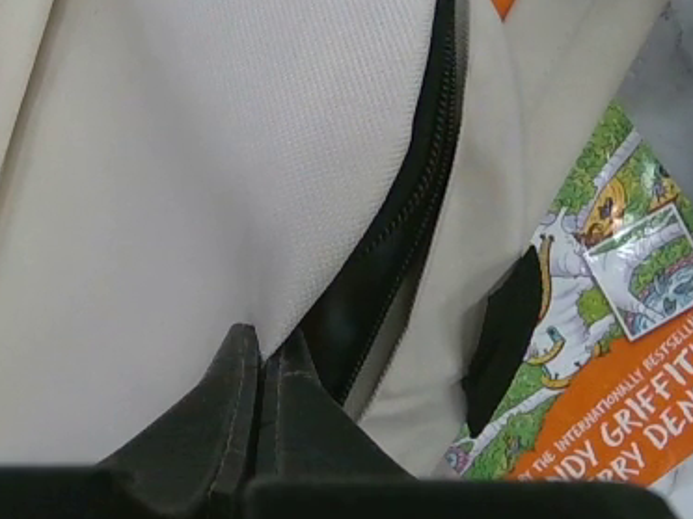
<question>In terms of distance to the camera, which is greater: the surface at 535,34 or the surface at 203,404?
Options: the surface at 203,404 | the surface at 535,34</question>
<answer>the surface at 535,34</answer>
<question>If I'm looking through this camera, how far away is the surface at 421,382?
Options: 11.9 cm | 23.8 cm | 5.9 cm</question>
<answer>23.8 cm</answer>
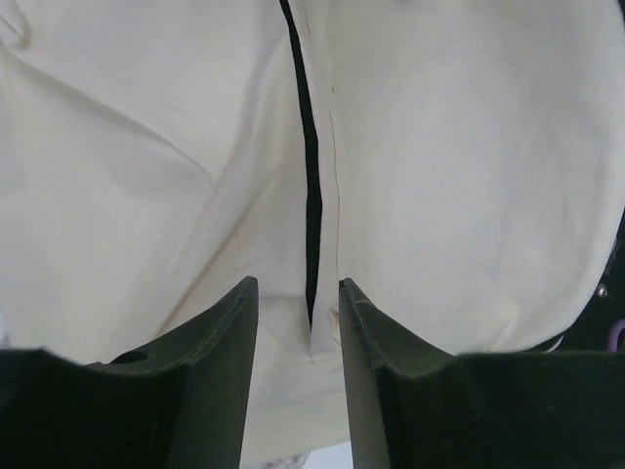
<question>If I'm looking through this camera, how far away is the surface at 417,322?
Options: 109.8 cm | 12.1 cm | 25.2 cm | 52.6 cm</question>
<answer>25.2 cm</answer>
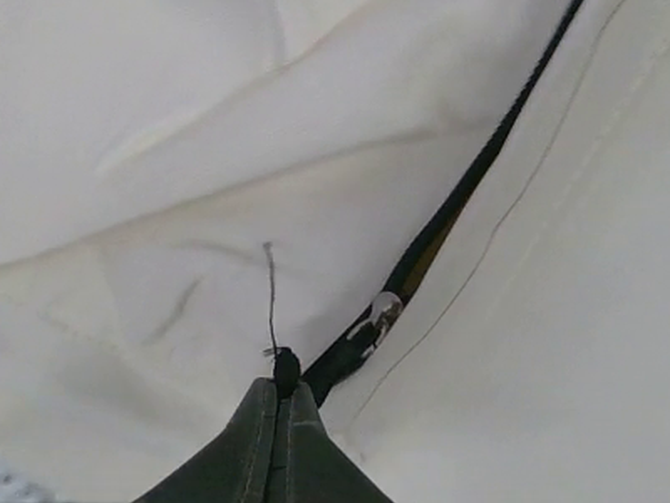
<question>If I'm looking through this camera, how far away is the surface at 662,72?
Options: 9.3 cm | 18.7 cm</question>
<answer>18.7 cm</answer>
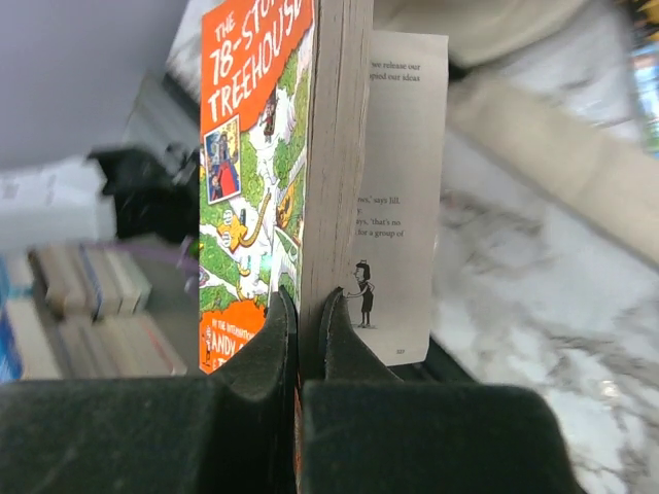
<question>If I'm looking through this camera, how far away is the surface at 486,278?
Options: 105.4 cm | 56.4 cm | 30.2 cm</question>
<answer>30.2 cm</answer>
